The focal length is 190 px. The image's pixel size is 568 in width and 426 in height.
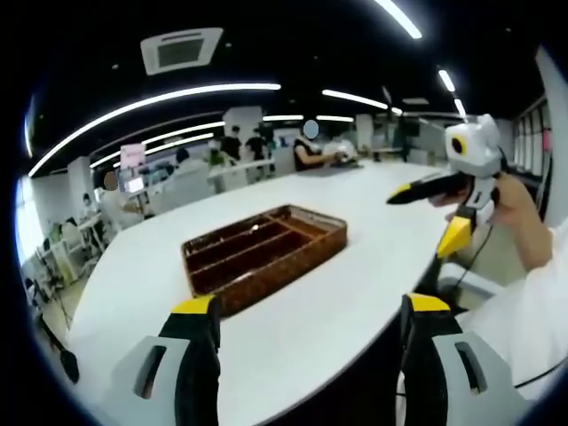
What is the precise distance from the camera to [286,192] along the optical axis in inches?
38.58

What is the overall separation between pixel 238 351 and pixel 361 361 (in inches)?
6.52

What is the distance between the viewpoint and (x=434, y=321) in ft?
0.212

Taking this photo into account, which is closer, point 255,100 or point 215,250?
point 215,250

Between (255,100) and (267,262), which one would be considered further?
(255,100)

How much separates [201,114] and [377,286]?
16.030ft

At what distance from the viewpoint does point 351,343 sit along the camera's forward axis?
20.1cm

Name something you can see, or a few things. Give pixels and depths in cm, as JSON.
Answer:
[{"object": "white table", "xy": [355, 240], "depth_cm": 45.2}, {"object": "brown wicker tray", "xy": [263, 255], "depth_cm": 38.8}]

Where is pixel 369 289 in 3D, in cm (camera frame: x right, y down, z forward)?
(11.7, 12.3, 29.0)

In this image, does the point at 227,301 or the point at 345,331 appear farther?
the point at 227,301

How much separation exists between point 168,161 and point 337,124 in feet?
14.355

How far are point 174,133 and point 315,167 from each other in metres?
4.016

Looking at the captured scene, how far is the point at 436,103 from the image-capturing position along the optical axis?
2.908 meters

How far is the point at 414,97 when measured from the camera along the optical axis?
121.52 inches

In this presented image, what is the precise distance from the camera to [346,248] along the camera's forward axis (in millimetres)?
423

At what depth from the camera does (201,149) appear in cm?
365.5

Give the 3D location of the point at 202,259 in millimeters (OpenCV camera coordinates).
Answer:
(-229, 96, 385)

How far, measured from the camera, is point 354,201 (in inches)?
28.91
